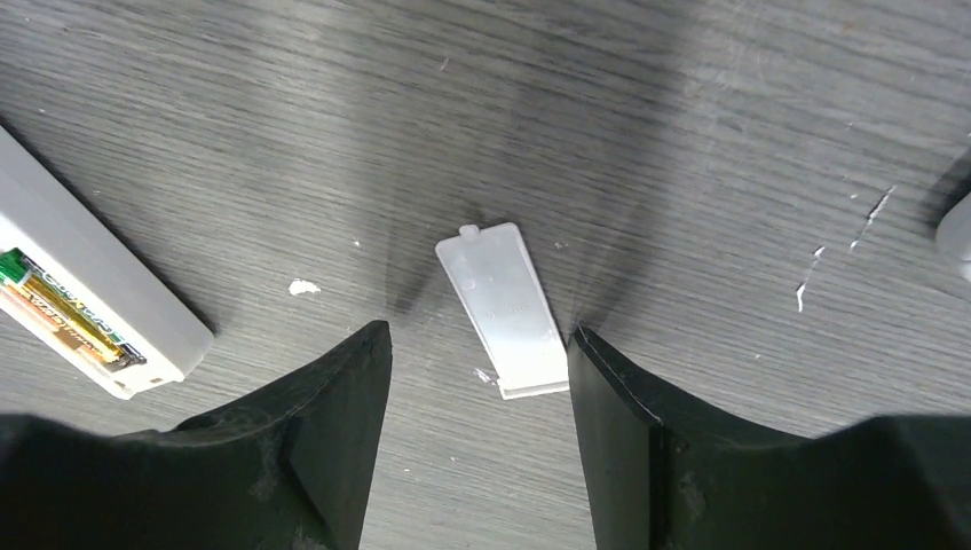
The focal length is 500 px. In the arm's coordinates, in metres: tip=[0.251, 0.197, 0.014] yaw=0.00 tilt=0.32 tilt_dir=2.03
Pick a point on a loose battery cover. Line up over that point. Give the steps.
Loose battery cover: at (503, 309)
Where the gripper would land: (480, 324)
Offset right in the picture ≈ 0.007 m
Offset up in the picture ≈ 0.007 m
Picture right, in the arm's axes = (cos(yaw), sin(yaw)) = (cos(0.00), sin(0.00)) = (1.000, 0.000)
Picture up, in the arm's axes = (-sin(yaw), cos(yaw)) = (0.000, 1.000)
Move = offset right × picture right + offset up × picture up = 0.007 × (1.000, 0.000) + 0.007 × (0.000, 1.000) = (0.007, 0.007) m
Target = tip + move = (0.251, 0.197) + (0.007, 0.007) = (0.258, 0.204) m
Distance to move = √(0.007² + 0.007²) = 0.010 m
Lined up before moving (within 0.02 m)? 0.010 < 0.02, so yes
